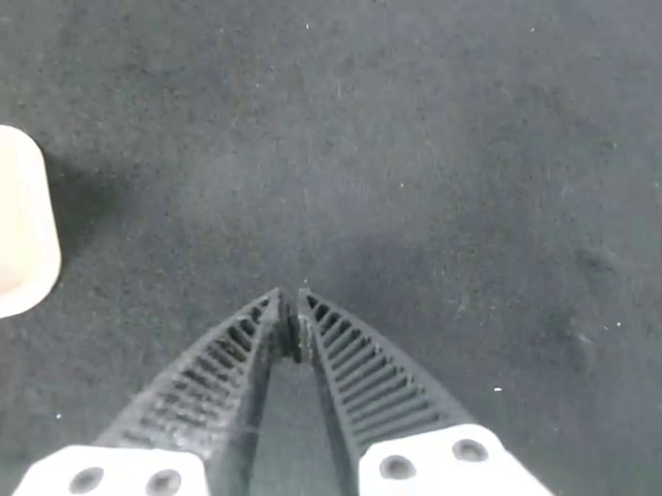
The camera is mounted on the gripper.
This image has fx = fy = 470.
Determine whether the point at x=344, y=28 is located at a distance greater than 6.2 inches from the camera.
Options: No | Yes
Yes
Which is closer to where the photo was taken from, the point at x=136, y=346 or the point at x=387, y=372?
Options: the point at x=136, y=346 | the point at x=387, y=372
the point at x=387, y=372
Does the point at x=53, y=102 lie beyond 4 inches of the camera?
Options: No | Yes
Yes
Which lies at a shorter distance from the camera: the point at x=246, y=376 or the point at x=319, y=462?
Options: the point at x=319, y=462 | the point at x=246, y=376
the point at x=246, y=376
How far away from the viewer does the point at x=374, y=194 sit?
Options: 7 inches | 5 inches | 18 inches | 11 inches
7 inches
